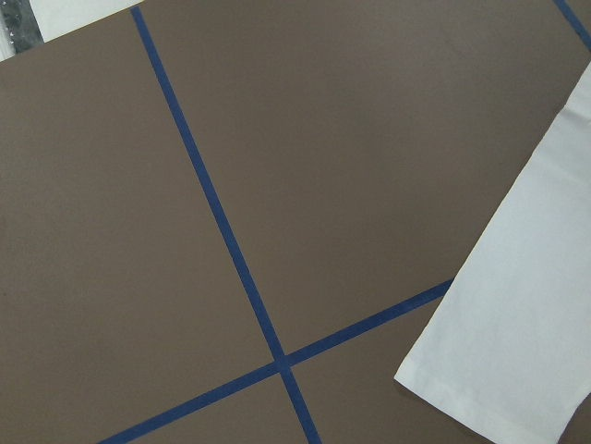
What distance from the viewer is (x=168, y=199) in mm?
403

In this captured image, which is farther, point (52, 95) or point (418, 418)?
point (52, 95)

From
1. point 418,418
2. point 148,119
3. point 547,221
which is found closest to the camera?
point 418,418

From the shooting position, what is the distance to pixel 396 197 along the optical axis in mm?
394

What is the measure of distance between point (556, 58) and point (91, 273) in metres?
0.487

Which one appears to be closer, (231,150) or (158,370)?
(158,370)

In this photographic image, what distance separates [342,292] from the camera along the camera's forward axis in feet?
1.234

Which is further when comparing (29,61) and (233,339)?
(29,61)

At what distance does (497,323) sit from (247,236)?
22.9cm

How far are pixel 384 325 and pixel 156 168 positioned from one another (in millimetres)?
255

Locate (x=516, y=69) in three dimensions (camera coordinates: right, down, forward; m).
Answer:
(0.215, -0.151, 0.417)

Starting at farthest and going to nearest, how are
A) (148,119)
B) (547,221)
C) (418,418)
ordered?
(148,119), (547,221), (418,418)

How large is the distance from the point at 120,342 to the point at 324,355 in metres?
0.178

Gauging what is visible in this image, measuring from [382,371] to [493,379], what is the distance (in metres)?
0.091

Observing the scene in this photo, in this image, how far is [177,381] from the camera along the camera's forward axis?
365mm

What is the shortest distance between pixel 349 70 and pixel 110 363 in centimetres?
35.0

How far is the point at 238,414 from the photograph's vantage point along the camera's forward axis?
0.357m

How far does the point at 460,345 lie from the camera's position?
361 millimetres

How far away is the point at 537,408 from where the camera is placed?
347 millimetres

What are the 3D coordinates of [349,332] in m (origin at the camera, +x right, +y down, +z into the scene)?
(0.046, 0.092, 0.368)

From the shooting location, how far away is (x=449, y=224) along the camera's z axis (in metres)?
0.386

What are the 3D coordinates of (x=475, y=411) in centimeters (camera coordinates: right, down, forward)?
(14.6, 15.2, 34.9)

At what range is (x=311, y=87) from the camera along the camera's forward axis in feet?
1.389
